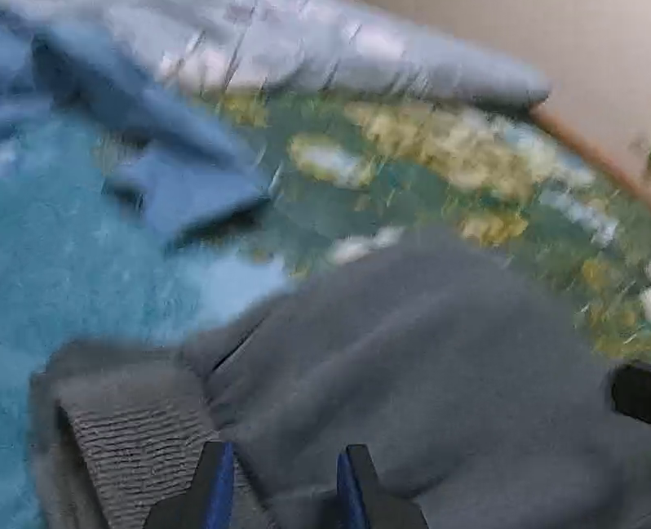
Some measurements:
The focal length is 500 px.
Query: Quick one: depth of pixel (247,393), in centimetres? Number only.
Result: 15.5
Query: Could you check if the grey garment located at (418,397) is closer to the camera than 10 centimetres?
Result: no
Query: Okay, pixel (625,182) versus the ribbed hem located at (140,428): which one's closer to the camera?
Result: ribbed hem located at (140,428)
